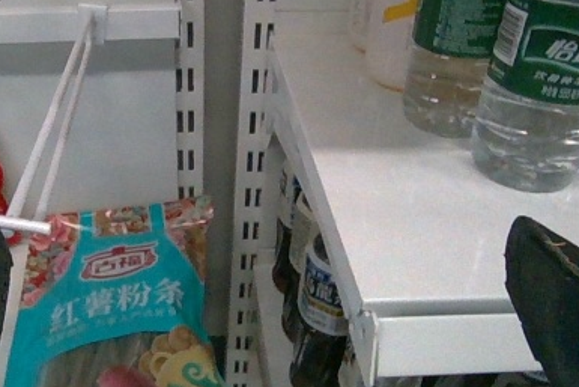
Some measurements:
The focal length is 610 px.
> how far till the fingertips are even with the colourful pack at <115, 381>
Approximately 22.4 centimeters.
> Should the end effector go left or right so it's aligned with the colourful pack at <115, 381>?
Left.
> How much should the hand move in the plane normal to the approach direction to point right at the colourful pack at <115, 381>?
7.6 centimeters left / 33.9 centimeters down.
